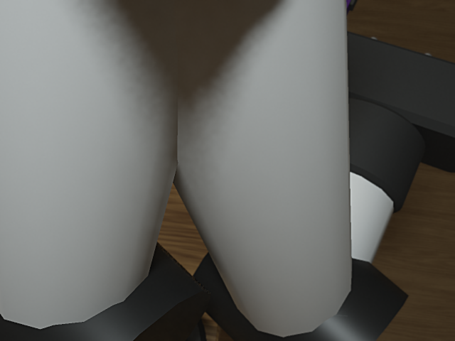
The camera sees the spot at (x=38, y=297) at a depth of 7.0 inches.
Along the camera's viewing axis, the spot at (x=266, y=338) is 11.2 inches out.
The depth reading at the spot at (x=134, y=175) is 5.6 inches.
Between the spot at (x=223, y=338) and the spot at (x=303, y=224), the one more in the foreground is the spot at (x=303, y=224).
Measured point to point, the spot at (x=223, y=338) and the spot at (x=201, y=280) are 36.5 inches apart.
